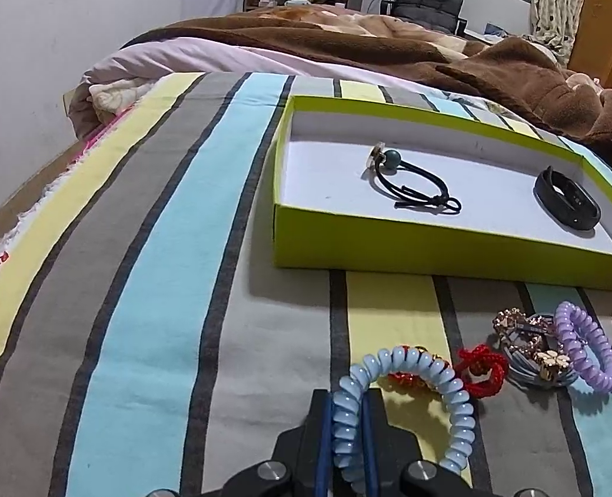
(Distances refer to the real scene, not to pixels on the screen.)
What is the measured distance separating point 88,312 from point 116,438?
6.2cm

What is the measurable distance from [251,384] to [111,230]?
0.403 ft

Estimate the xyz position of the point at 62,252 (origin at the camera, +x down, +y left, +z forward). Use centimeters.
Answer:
(-0.4, 13.5, 16.8)

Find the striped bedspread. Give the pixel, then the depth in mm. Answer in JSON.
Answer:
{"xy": [145, 313], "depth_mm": 145}

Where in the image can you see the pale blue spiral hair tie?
[412, 414]

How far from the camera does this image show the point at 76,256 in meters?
0.167

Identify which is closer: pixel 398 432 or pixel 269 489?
pixel 269 489

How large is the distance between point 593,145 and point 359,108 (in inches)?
18.92

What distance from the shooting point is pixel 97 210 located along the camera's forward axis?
0.196m

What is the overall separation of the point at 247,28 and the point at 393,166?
0.588m

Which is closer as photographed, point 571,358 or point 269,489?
point 269,489

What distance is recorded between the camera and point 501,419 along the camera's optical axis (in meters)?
0.118

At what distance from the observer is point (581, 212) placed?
0.239m

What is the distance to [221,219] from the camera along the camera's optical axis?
0.195 metres

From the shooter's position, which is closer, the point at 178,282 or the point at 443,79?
the point at 178,282

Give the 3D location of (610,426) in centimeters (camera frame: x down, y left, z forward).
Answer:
(7.9, -14.5, 11.1)

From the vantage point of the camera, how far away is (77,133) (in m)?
0.616

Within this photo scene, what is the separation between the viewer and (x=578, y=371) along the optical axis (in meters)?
0.120

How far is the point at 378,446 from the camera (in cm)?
7.9
